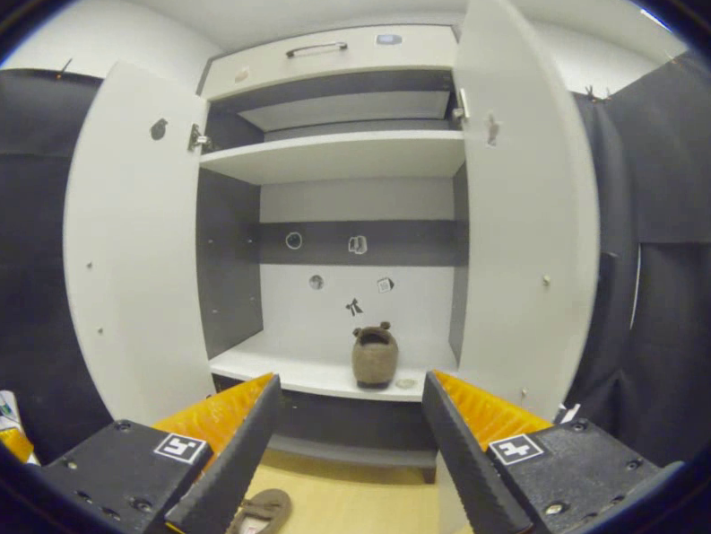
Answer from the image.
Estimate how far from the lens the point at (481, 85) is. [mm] 249
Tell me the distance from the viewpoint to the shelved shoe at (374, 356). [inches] 18.0
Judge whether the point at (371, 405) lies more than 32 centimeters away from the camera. Yep.
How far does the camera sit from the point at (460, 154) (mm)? 435
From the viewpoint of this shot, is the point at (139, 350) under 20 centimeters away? Nope.
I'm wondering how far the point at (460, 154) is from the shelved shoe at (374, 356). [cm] 41.6
